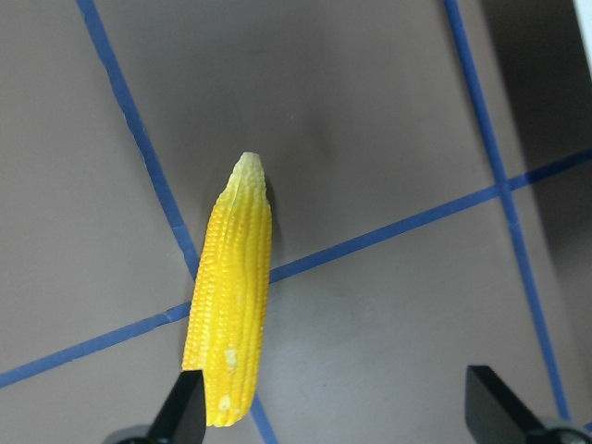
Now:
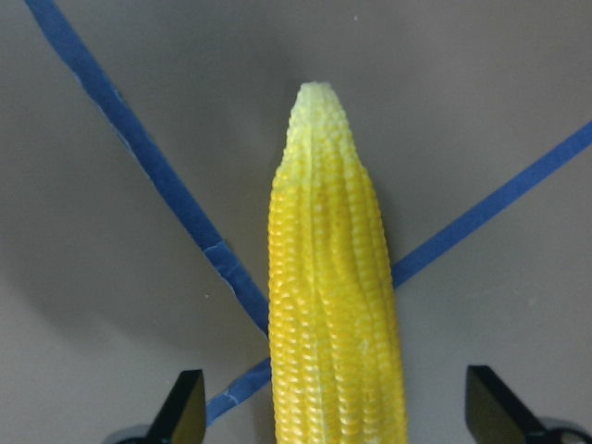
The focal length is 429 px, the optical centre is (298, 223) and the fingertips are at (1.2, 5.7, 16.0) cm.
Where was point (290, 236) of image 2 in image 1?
[216, 232]
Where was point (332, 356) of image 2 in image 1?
[220, 300]
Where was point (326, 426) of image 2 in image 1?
[209, 336]
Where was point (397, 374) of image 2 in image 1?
[256, 321]
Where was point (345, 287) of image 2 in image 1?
[236, 265]
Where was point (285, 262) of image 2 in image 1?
[210, 245]
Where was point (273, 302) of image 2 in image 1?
[199, 265]
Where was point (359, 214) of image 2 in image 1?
[254, 229]
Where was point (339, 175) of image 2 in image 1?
[248, 206]
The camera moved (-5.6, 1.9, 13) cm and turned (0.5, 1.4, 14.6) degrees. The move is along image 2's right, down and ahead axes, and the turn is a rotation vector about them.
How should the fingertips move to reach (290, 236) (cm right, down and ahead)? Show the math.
Same point in image 1: (216, 232)
Lens distortion: small
Corrected for the turn = (216, 232) rotated by (-0.5, -1.4, -14.6) degrees = (211, 258)
Parallax in x = 211 - 290 = -79 px
Pixels from centre = 211 - 298 = -87 px
Depth = (focal length × move right - pixels from centre × move ahead) / parallax = (429 × (-5.6) - (-87) × 13) / (-79) = (-2402.4 - (-1131)) / (-79) = -1271.4 / (-79) = 16.1 cm
Right of the camera = (x - centre x) × depth / focal length = (290 - 298) × 16.1 / 429 = -0.3 cm
Down from the camera = (y - centre y) × depth / focal length = (236 - 223) × 16.1 / 429 = 0.5 cm
Offset = (right, down, depth) - fingertips = (-0.3, 0.5, 16.1) - (1.2, 5.7, 16.0) = (-1.5, -5.2, 0.1) cm
Would the fingertips close on that exact spot? no
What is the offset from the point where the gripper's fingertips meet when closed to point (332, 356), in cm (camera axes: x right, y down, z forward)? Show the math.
Same point in image 1: (220, 300)
Lens distortion: small
Corrected for the turn = (220, 300) rotated by (-0.5, -1.4, -14.6) degrees = (232, 323)
Parallax in x = 232 - 332 = -100 px
Pixels from centre = 232 - 298 = -66 px
Depth = (focal length × move right - pixels from centre × move ahead) / parallax = (429 × (-5.6) - (-66) × 13) / (-100) = (-2402.4 - (-858)) / (-100) = -1544.4 / (-100) = 15.4 cm
Right of the camera = (x - centre x) × depth / focal length = (332 - 298) × 15.4 / 429 = 1.2 cm
Down from the camera = (y - centre y) × depth / focal length = (356 - 223) × 15.4 / 429 = 4.8 cm
Offset = (right, down, depth) - fingertips = (1.2, 4.8, 15.4) - (1.2, 5.7, 16.0) = (0.0, -0.9, -0.6) cm
Would the fingertips close on that exact spot? maybe
